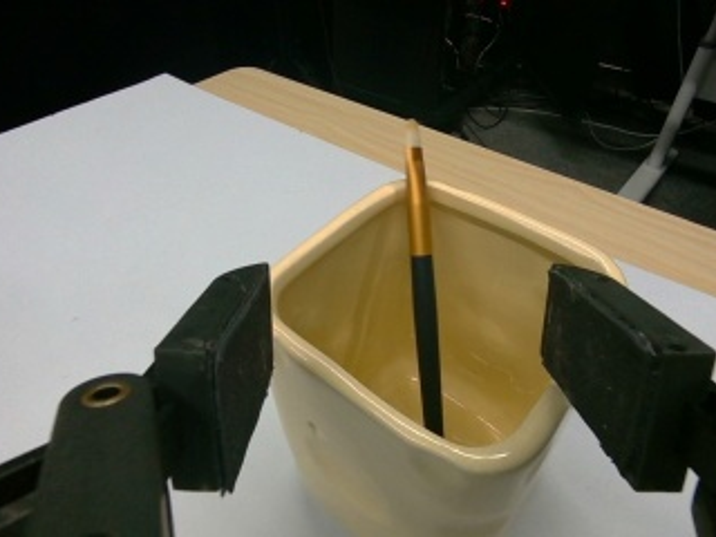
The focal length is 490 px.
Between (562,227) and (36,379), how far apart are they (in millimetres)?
333

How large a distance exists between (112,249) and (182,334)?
0.904 ft

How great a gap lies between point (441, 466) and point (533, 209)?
30.0 cm

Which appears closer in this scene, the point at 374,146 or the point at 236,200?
the point at 236,200

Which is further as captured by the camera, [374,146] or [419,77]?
[419,77]

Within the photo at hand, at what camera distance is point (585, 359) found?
3.24 inches

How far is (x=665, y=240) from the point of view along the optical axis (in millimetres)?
332

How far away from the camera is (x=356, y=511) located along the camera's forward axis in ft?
0.50

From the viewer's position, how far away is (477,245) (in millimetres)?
161

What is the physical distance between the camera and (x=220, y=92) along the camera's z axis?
518 millimetres

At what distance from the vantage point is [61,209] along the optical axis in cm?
34.5

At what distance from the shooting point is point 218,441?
69 mm

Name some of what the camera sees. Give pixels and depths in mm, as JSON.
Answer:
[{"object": "brush", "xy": [421, 325], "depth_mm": 155}, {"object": "cream cup", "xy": [399, 448], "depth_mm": 103}]

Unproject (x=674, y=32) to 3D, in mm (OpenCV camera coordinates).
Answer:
(1010, -753, 1515)

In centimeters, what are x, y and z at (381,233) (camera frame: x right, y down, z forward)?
(0.8, -1.2, 16.6)

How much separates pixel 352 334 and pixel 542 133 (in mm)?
1703

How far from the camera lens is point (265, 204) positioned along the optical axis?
1.122 feet

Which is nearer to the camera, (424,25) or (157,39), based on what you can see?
(157,39)
